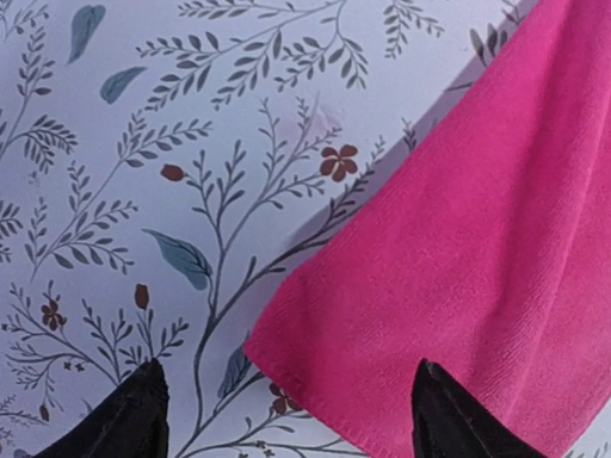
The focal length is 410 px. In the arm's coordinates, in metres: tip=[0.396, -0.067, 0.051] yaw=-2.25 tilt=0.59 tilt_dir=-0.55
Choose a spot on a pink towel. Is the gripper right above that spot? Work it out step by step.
Pink towel: pixel (511, 259)
Where the gripper would land: (299, 346)
Offset right in the picture ≈ 0.076 m
Offset up in the picture ≈ 0.027 m
Picture right, in the arm's axes = (cos(yaw), sin(yaw)) = (cos(-2.25), sin(-2.25)) = (-0.628, -0.778)
Picture up, in the arm's axes = (-sin(yaw), cos(yaw)) = (0.778, -0.628)
Move = offset right · picture right + offset up · picture up = 0.076 · (-0.628, -0.778) + 0.027 · (0.778, -0.628) = (-0.027, -0.076) m
Target = tip + move = (0.396, -0.067) + (-0.027, -0.076) = (0.369, -0.143) m
Length of the move = √((-0.027)² + (-0.076)²) = 0.081 m
Lined up (within 0.02 m)? 0.081 ≥ 0.02, so no
